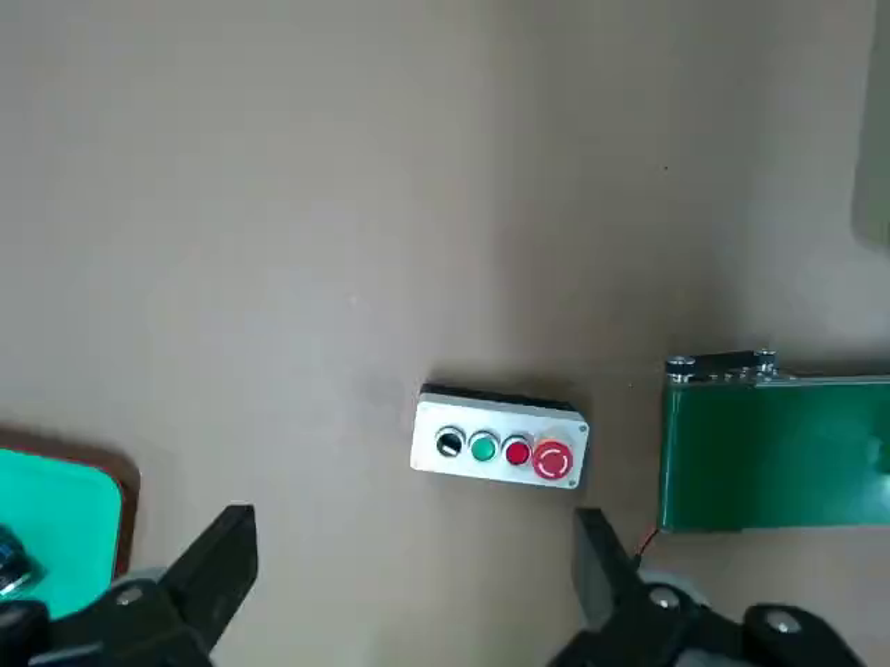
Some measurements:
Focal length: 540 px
Query: How much space is there between your fingertips and the control box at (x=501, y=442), in centimeters?
Result: 37.9 cm
